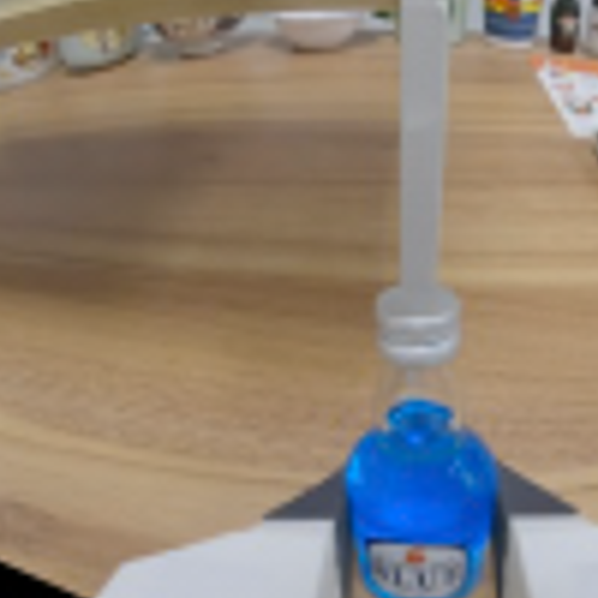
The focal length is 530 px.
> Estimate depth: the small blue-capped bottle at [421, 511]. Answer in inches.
4.0 inches
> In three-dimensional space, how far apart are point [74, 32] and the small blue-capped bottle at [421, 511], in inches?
6.0 inches
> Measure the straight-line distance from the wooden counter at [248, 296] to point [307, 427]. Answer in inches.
3.2 inches
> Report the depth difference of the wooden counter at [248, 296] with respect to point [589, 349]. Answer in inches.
2.1 inches
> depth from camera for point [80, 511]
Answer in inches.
7.2 inches
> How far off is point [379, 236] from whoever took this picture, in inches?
11.2 inches
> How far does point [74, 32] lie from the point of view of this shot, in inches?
5.0 inches
